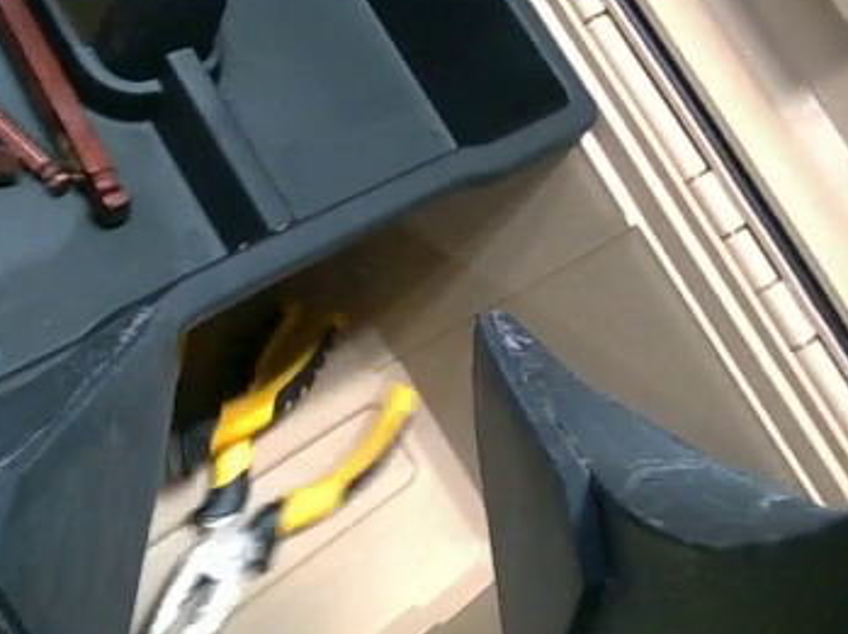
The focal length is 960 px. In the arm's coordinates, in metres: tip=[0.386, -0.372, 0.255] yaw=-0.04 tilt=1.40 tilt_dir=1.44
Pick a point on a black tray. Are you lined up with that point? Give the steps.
Black tray: pixel (321, 49)
Going straight down, the gripper lands at: (194, 429)
Gap right in the picture ≈ 0.042 m
Gap up in the picture ≈ 0.140 m
Picture right, in the arm's axes = (cos(yaw), sin(yaw)) = (cos(-0.04), sin(-0.04)) = (0.999, -0.040)
Picture up, in the arm's axes = (-sin(yaw), cos(yaw)) = (0.040, 0.999)
Move = gap right * picture right + gap up * picture up = 0.042 * (0.999, -0.040) + 0.140 * (0.040, 0.999) = (0.048, 0.138) m
Goal = tip + move = (0.386, -0.372) + (0.048, 0.138) = (0.434, -0.234) m
Length of the move = sqrt(0.048^2 + 0.138^2) = 0.146 m
Lined up (within 0.02 m)? 0.146 >= 0.02, so no
